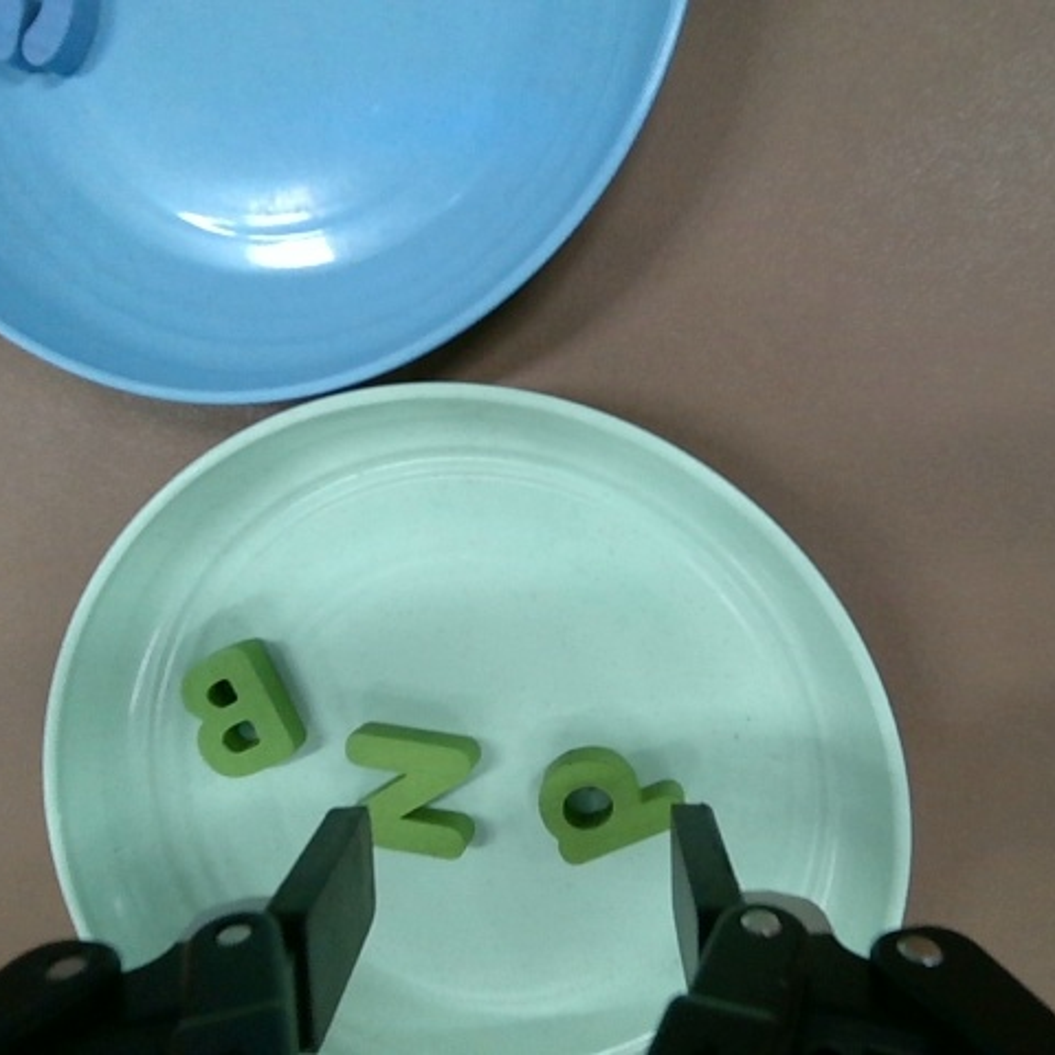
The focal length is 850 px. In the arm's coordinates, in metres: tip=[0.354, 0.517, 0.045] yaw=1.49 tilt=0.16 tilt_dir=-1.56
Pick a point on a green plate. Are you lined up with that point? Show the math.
Green plate: at (495, 565)
Going straight down, the gripper lands at: (556, 758)
Offset right in the image ≈ -0.014 m
Offset up in the image ≈ 0.047 m
Image right, in the arm's axes = (cos(yaw), sin(yaw)) = (cos(1.49), sin(1.49)) = (0.081, 0.997)
Image up, in the arm's axes = (-sin(yaw), cos(yaw)) = (-0.997, 0.081)
Move = offset right × image right + offset up × image up = -0.014 × (0.081, 0.997) + 0.047 × (-0.997, 0.081) = (-0.048, -0.010) m
Goal = tip + move = (0.354, 0.517) + (-0.048, -0.010) = (0.306, 0.507) m
Length of the move = √((-0.048)² + (-0.010)²) = 0.049 m
Lined up (within 0.02 m)? 0.049 ≥ 0.02, so no
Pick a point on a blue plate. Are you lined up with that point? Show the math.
Blue plate: at (256, 207)
Going straight down, the gripper lands at: (556, 758)
Offset right in the image ≈ -0.071 m
Offset up in the image ≈ 0.132 m
Image right, in the arm's axes = (cos(yaw), sin(yaw)) = (cos(1.49), sin(1.49)) = (0.081, 0.997)
Image up, in the arm's axes = (-sin(yaw), cos(yaw)) = (-0.997, 0.081)
Move = offset right × image right + offset up × image up = -0.071 × (0.081, 0.997) + 0.132 × (-0.997, 0.081) = (-0.137, -0.060) m
Goal = tip + move = (0.354, 0.517) + (-0.137, -0.060) = (0.217, 0.457) m
Length of the move = √((-0.137)² + (-0.060)²) = 0.150 m
Lined up (within 0.02 m)? 0.150 ≥ 0.02, so no
